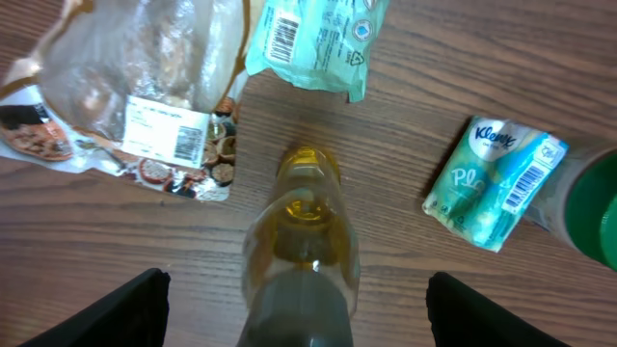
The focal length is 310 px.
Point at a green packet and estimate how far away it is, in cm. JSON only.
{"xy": [315, 35], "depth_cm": 18.9}
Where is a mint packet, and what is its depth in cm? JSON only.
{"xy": [506, 157], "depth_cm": 18.1}
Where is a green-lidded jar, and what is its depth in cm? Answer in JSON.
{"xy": [573, 208], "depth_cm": 16.3}
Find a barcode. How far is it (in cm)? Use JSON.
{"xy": [287, 22], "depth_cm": 18.6}
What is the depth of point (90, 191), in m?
0.239
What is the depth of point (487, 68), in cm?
21.0
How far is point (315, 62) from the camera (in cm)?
19.4
